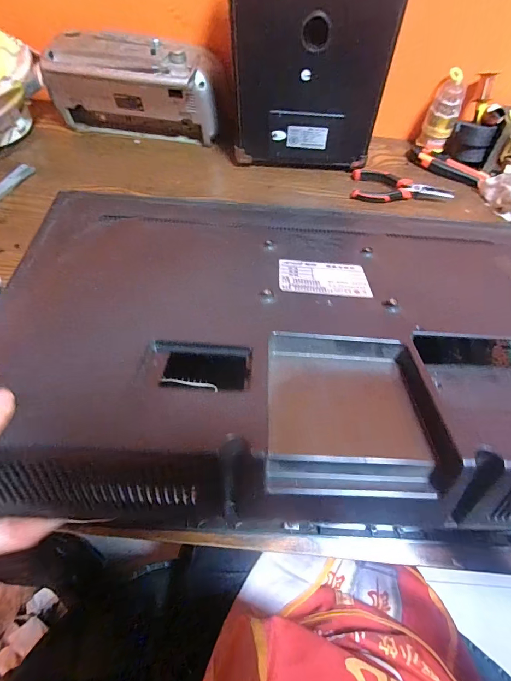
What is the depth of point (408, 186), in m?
0.54
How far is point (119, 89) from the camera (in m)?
0.50
